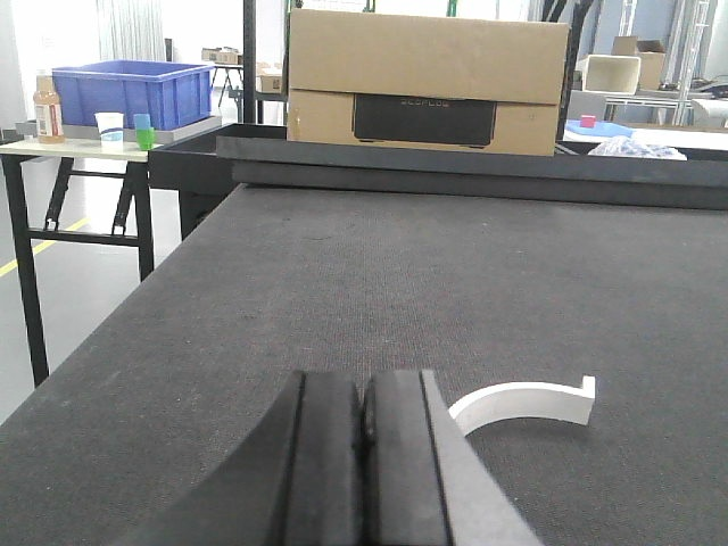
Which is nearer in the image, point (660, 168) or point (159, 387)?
point (159, 387)

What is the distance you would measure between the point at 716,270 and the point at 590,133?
159.9cm

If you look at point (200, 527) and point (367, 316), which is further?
point (367, 316)

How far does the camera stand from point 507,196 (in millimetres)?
966

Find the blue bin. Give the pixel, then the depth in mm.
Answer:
(130, 91), 1440 mm

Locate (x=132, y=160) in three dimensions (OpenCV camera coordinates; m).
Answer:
(-0.519, -0.209, 1.343)

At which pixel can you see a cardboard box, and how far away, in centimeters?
[427,79], 92.7 centimeters

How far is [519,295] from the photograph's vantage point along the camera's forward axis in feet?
1.92

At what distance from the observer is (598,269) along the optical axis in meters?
0.67

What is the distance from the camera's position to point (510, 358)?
460mm

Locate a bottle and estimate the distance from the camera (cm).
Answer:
[47, 108], 136.0 cm

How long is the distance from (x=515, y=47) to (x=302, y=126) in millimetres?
371

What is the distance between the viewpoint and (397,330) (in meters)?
0.50

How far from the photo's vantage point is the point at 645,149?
5.109 feet

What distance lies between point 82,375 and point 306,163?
592mm

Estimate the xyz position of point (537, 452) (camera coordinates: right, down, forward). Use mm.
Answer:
(117, 128, 355)

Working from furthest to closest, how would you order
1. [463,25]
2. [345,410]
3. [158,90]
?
[158,90] → [463,25] → [345,410]

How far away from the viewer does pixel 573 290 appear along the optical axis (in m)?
0.60

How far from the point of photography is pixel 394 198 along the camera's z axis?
0.93 metres

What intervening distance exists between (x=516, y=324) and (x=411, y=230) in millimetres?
280
